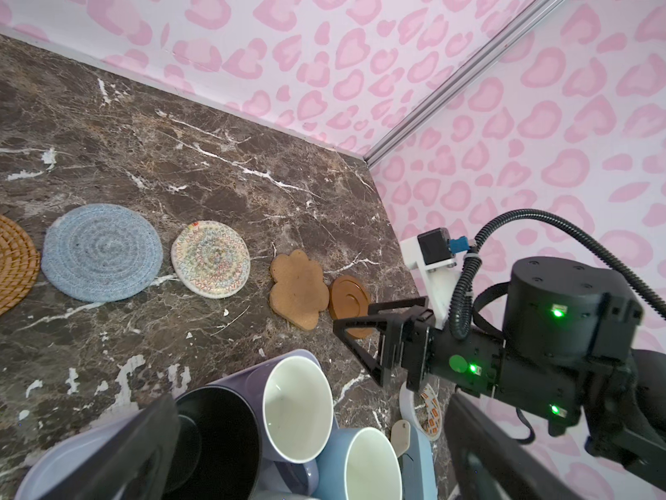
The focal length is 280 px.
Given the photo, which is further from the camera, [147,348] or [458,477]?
[147,348]

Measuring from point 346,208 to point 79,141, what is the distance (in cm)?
47.5

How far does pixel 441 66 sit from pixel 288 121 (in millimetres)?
372

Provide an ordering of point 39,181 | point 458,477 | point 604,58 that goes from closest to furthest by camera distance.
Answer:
point 458,477
point 39,181
point 604,58

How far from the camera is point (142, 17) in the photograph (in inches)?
14.42

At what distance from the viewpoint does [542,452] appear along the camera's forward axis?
2.080 ft

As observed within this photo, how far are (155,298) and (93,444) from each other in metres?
0.13

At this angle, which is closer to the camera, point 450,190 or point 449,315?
point 449,315

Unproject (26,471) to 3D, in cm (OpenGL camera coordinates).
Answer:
(-23.2, -15.7, -19.0)

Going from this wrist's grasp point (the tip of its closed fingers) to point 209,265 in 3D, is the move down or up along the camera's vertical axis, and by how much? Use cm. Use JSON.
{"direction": "up", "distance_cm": 3.2}

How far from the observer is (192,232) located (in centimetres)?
35.4

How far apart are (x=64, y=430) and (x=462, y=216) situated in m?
0.78

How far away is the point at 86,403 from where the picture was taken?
0.747 ft

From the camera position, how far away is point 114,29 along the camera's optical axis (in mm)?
365

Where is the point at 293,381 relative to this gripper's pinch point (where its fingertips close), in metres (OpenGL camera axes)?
(-0.038, -0.092, -0.231)

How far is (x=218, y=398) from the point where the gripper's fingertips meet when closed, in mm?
173

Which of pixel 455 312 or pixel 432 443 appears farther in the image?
pixel 432 443

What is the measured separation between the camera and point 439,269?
294 millimetres

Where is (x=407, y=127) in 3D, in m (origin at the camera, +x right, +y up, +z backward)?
(0.199, 0.313, -0.787)

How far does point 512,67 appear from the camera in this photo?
65.2cm

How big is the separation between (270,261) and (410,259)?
0.23 m

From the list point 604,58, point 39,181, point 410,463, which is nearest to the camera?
point 39,181

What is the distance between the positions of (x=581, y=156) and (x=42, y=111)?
865mm

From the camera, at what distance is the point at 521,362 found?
0.25m

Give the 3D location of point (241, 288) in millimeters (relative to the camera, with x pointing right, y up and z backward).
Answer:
(-129, -49, -379)

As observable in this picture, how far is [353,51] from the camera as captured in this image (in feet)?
1.79

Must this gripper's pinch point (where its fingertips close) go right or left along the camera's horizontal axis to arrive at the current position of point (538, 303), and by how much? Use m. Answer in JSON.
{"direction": "right", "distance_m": 0.157}
